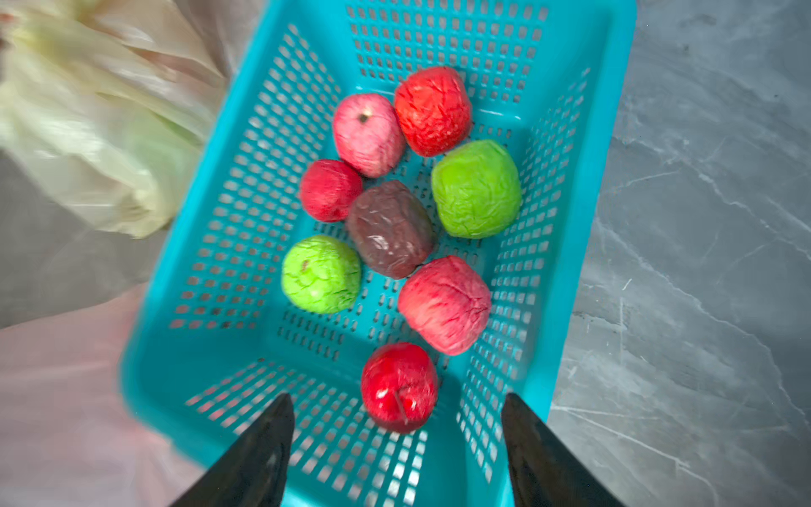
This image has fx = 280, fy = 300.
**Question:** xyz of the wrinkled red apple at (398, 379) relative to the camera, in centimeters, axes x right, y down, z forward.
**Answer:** (0.1, 8.7, 20.5)

